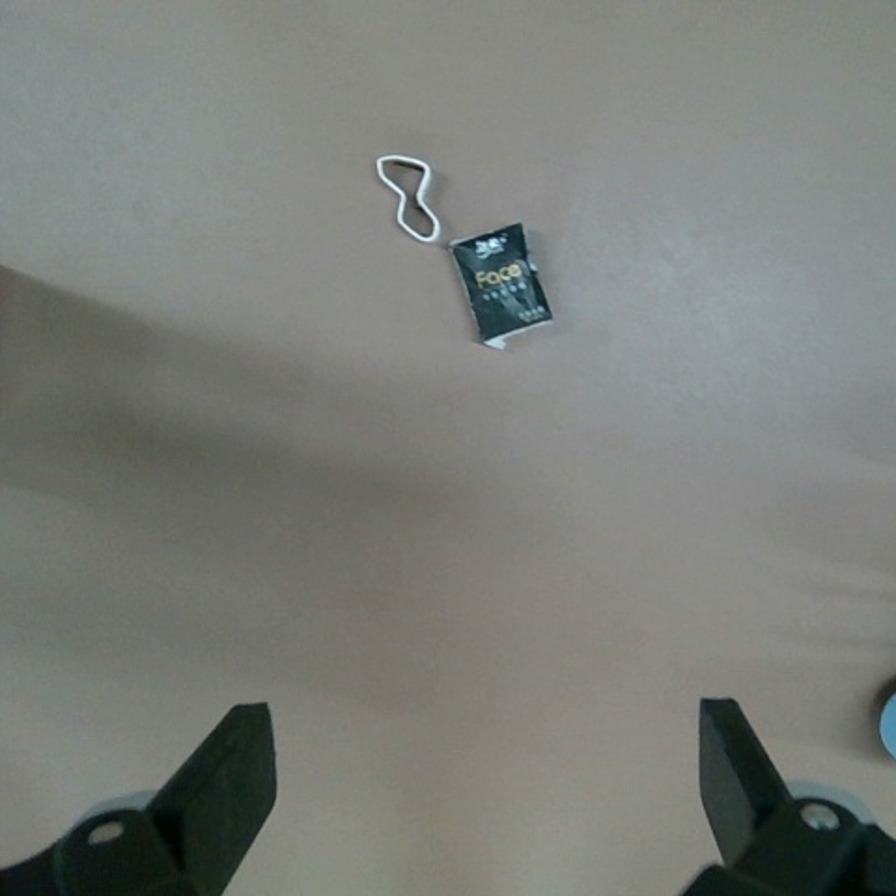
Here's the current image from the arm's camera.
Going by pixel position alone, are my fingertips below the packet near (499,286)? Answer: Yes.
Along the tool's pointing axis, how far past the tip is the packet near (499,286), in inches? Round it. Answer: Looking down the gripper's axis, the fingertips are behind the packet near (499,286) by 14 inches.
